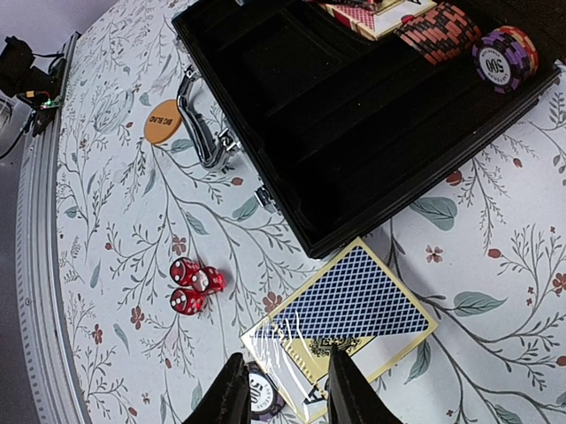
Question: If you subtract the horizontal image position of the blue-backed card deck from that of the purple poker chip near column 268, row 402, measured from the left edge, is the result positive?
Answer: no

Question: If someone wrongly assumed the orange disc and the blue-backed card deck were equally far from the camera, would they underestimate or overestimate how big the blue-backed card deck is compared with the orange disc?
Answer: overestimate

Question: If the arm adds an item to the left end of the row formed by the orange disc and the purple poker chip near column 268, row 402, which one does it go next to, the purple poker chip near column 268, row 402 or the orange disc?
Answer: the orange disc

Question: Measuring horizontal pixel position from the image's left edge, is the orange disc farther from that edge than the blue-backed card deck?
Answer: no

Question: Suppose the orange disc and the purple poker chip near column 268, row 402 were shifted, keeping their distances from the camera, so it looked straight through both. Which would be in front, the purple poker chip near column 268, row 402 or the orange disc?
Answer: the purple poker chip

